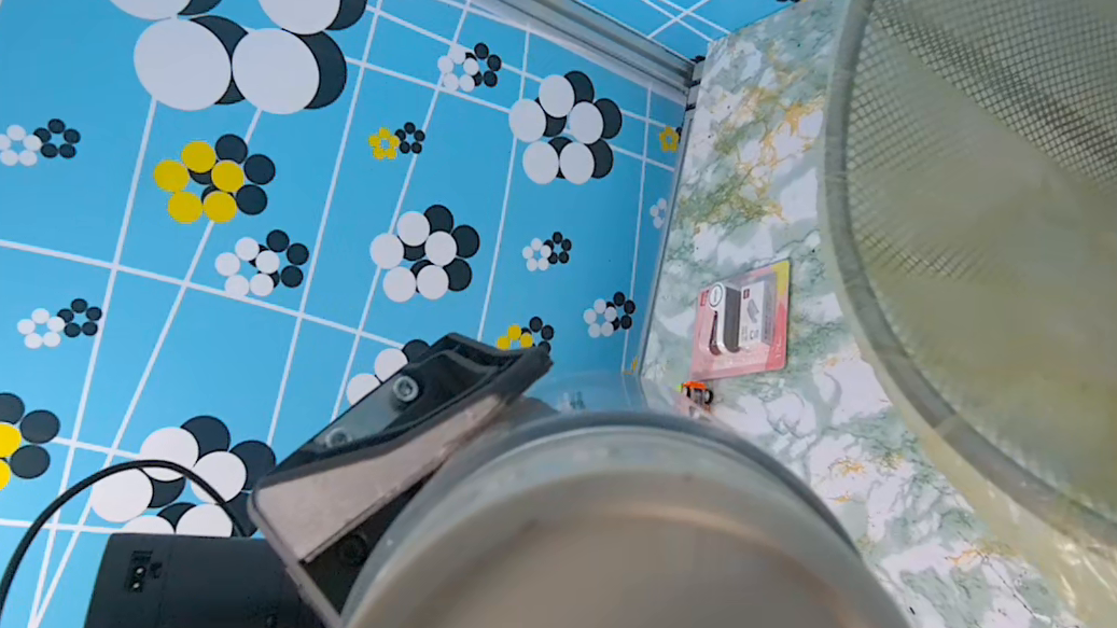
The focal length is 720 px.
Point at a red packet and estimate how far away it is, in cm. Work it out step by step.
Location: (743, 309)
Edge pixels: (738, 374), (741, 275)
Apparent size = √((741 − 738)² + (374 − 275)²) = 99 px
Actual size ≈ 8.8 cm
Depth = focal length × actual size / apparent size = 720 × 8.8 / 99 = 64.0 cm
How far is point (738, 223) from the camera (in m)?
0.723
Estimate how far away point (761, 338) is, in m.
0.651
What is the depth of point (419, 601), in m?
0.078
